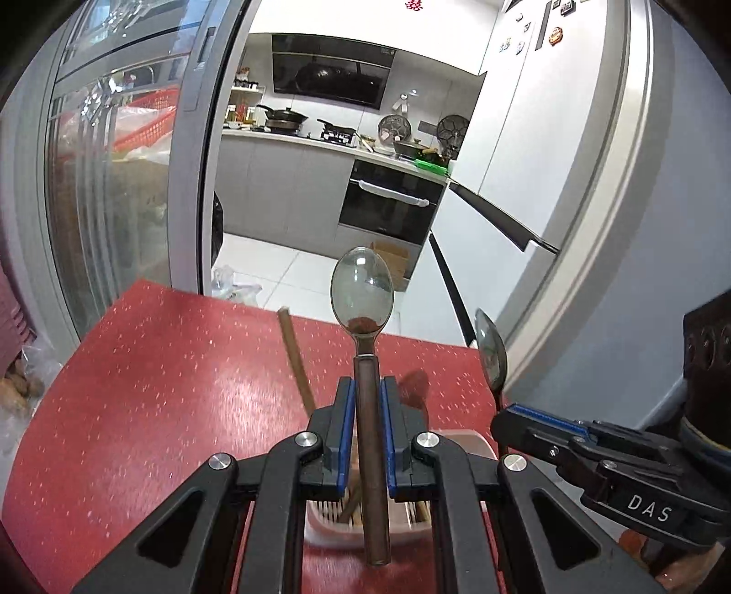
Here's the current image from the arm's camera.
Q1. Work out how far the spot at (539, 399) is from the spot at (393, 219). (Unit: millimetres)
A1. 1497 millimetres.

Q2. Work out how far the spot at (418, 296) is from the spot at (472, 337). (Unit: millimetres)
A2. 604 millimetres.

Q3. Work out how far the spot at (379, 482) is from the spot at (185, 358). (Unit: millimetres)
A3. 369 millimetres.

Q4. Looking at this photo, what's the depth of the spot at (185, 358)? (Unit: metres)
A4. 0.340 metres.

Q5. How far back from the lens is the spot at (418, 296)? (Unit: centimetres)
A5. 124.7 centimetres.

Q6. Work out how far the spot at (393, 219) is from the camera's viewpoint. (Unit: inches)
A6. 69.0 inches.

